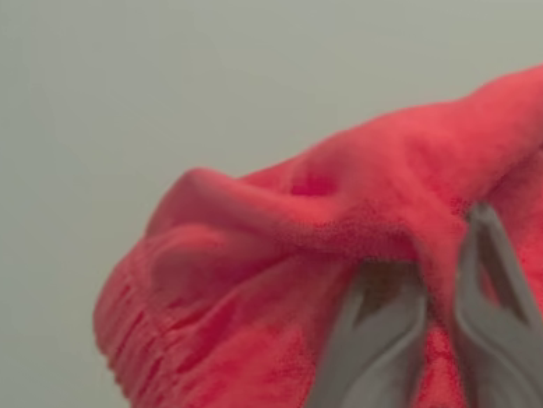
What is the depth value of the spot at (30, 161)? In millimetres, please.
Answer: Approximately 679 mm
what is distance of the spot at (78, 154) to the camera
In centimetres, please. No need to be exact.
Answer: Approximately 69 cm
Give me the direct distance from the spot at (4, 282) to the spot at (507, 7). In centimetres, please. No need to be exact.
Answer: Approximately 59 cm
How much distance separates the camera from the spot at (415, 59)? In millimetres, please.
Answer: Approximately 745 mm
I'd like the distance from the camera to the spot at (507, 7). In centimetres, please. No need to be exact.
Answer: Approximately 75 cm
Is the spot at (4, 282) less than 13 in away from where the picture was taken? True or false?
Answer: False
